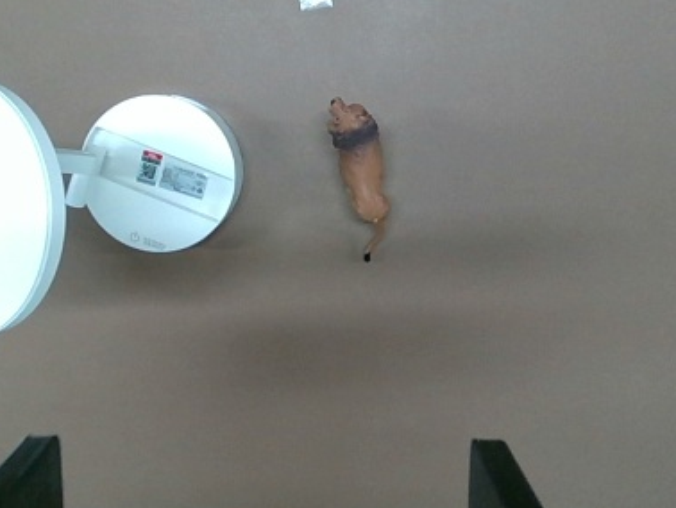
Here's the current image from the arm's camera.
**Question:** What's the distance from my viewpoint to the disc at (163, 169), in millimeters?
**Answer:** 508

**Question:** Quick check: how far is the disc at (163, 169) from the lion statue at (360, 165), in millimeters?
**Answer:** 148

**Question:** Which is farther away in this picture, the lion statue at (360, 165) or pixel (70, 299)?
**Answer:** pixel (70, 299)

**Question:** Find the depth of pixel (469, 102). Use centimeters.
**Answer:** 52.2

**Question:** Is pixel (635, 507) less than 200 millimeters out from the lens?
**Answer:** No.

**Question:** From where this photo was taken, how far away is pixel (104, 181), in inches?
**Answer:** 19.8

